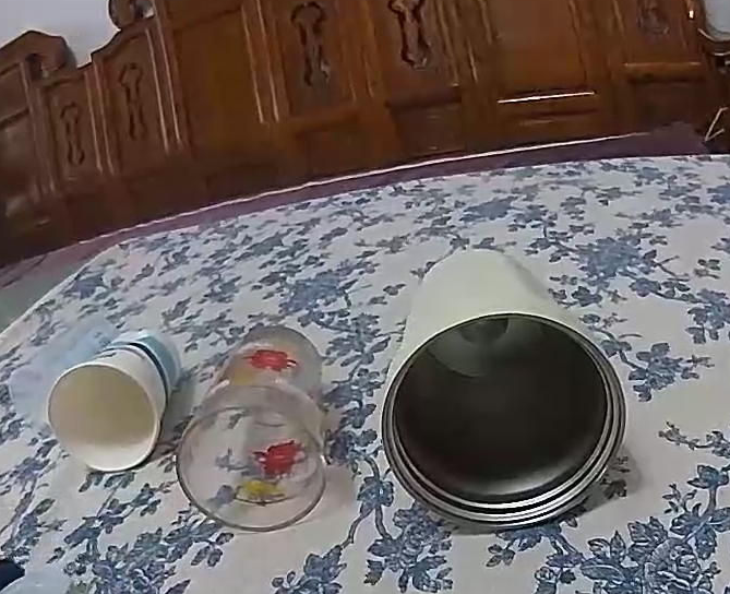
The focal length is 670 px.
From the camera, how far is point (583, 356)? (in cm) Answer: 24.6 centimeters
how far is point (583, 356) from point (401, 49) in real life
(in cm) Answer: 126.8 centimeters
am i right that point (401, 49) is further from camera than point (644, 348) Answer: yes
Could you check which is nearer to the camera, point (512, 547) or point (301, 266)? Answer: point (512, 547)
